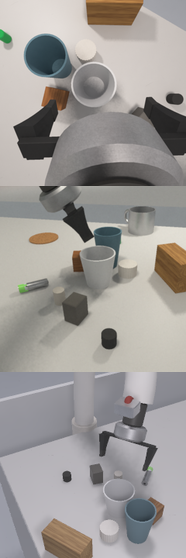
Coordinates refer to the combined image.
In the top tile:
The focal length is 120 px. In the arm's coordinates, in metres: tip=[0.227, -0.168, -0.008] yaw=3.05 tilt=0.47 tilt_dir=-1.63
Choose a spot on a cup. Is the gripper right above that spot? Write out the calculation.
Cup: at (93, 84)
Spot straight below the gripper: (98, 101)
Offset right in the image ~ -0.008 m
Offset up in the image ~ 0.036 m
Image right, in the arm's axes = (cos(yaw), sin(yaw)) = (cos(3.05), sin(3.05)) = (-0.996, 0.091)
Image up, in the arm's axes = (-sin(yaw), cos(yaw)) = (-0.091, -0.996)
Move = offset right * image right + offset up * image up = -0.008 * (-0.996, 0.091) + 0.036 * (-0.091, -0.996) = (0.005, -0.037) m
Goal = tip + move = (0.227, -0.168) + (0.005, -0.037) = (0.232, -0.205) m
Length of the move = sqrt(0.005**2 + (-0.037)**2) = 0.037 m
Lined up (within 0.02 m)? 0.037 >= 0.02, so no
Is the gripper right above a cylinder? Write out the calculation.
Cylinder: at (5, 37)
Spot straight below the gripper: (98, 101)
Offset right in the image ~ -0.199 m
Offset up in the image ~ 0.144 m
Image right, in the arm's axes = (cos(yaw), sin(yaw)) = (cos(3.05), sin(3.05)) = (-0.996, 0.091)
Image up, in the arm's axes = (-sin(yaw), cos(yaw)) = (-0.091, -0.996)
Move = offset right * image right + offset up * image up = -0.199 * (-0.996, 0.091) + 0.144 * (-0.091, -0.996) = (0.185, -0.162) m
Goal = tip + move = (0.227, -0.168) + (0.185, -0.162) = (0.412, -0.330) m
Length of the move = sqrt(0.185**2 + (-0.162)**2) = 0.246 m
Lined up (within 0.02 m)? 0.246 >= 0.02, so no
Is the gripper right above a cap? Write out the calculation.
Cap: at (174, 98)
Spot straight below the gripper: (98, 101)
Offset right in the image ~ 0.163 m
Offset up in the image ~ -0.001 m
Image right, in the arm's axes = (cos(yaw), sin(yaw)) = (cos(3.05), sin(3.05)) = (-0.996, 0.091)
Image up, in the arm's axes = (-sin(yaw), cos(yaw)) = (-0.091, -0.996)
Move = offset right * image right + offset up * image up = 0.163 * (-0.996, 0.091) + (-0.001) * (-0.091, -0.996) = (-0.162, 0.016) m
Goal = tip + move = (0.227, -0.168) + (-0.162, 0.016) = (0.065, -0.152) m
Length of the move = sqrt((-0.162)**2 + 0.016**2) = 0.163 m
Lined up (within 0.02 m)? 0.163 >= 0.02, so no
